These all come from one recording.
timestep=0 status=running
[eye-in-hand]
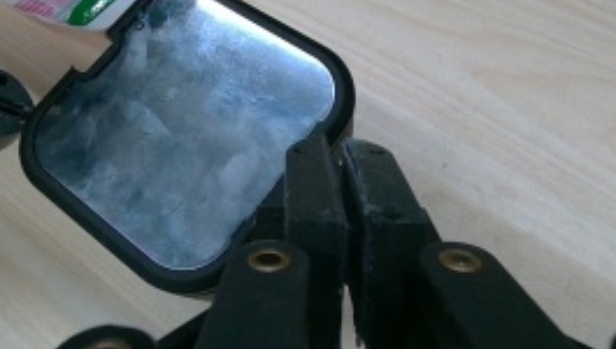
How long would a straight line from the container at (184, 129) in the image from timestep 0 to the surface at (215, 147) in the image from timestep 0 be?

1.0 centimetres

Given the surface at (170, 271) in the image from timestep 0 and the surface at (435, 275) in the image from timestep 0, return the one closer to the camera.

the surface at (435, 275) in the image from timestep 0

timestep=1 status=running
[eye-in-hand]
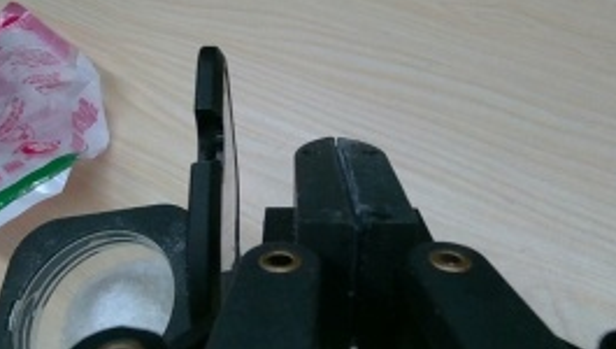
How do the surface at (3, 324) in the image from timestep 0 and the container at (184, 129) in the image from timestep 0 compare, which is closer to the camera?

the container at (184, 129) in the image from timestep 0

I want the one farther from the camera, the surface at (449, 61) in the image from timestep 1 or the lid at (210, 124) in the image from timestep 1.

the surface at (449, 61) in the image from timestep 1

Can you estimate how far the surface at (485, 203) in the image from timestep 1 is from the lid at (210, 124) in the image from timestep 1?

21.1 centimetres

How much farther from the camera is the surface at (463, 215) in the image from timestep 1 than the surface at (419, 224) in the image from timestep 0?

19.0 centimetres

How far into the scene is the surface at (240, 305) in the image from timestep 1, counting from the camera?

6.4 centimetres

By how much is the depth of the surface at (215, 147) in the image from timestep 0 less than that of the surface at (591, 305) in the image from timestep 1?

10.9 centimetres

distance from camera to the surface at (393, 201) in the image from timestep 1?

8.7 centimetres

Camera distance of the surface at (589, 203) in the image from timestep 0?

20.0 centimetres

